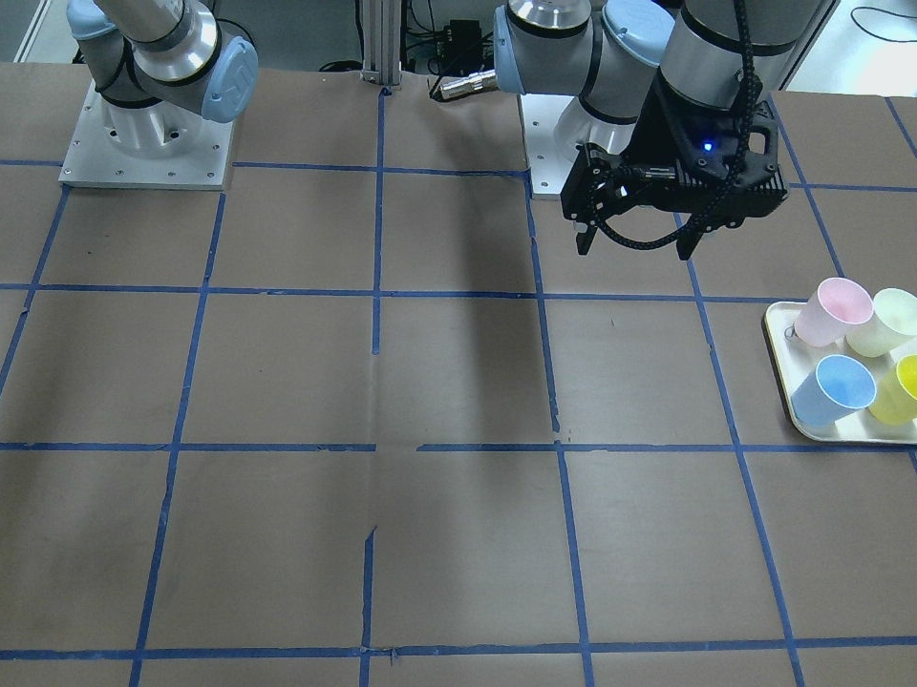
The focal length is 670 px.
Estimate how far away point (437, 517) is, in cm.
81.2
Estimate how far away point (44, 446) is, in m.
0.833
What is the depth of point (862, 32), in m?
2.610
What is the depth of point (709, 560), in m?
0.801
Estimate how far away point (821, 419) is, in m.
0.865
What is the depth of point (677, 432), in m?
0.879
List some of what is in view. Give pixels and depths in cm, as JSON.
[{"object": "pink plastic cup", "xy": [837, 304], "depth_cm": 94.3}]
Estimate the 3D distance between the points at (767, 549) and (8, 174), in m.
1.216
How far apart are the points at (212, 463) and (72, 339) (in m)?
0.277
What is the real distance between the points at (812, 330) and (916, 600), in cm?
35.8
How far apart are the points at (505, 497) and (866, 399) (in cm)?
47.9
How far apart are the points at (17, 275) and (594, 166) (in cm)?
84.2
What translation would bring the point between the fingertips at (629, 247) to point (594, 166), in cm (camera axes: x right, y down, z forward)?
-5.5, -4.8, -9.2
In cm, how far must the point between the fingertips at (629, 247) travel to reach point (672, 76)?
18.1
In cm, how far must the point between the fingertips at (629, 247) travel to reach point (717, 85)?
19.2
